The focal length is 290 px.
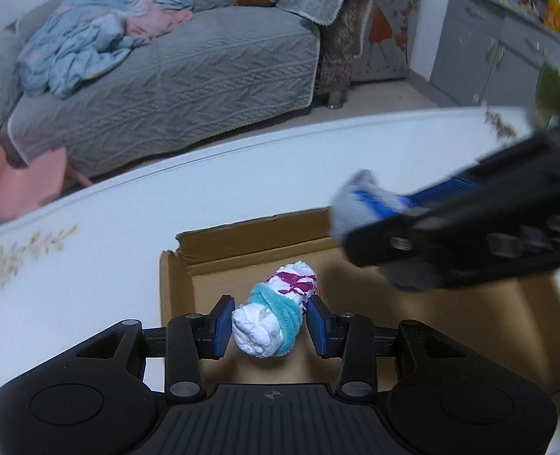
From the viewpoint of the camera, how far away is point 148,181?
29.3cm

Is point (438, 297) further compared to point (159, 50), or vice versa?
point (159, 50)

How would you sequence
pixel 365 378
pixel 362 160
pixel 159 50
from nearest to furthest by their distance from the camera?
1. pixel 365 378
2. pixel 362 160
3. pixel 159 50

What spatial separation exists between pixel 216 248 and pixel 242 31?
866mm

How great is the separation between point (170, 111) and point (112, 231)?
0.71m

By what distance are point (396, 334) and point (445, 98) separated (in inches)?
60.78

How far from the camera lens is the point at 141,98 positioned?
2.516ft

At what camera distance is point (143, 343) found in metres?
0.09

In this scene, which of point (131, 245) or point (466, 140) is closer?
point (131, 245)

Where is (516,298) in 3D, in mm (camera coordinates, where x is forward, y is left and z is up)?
(201, -222, -63)

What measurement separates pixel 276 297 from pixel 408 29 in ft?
4.82

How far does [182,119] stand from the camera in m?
0.87

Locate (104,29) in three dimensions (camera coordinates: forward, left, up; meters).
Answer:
(0.652, 0.560, 0.648)

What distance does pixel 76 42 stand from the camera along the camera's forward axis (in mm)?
638

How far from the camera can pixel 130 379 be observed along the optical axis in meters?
0.06

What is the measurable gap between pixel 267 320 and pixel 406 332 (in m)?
0.06

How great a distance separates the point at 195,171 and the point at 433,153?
11.30 inches

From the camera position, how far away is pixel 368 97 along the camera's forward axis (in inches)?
47.85

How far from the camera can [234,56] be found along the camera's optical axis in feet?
2.55

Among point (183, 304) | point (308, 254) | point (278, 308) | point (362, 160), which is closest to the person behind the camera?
point (278, 308)

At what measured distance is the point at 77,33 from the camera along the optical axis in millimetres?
643

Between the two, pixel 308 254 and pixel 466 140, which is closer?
pixel 308 254

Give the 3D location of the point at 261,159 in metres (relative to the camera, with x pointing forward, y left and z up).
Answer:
(0.309, 0.020, 0.074)
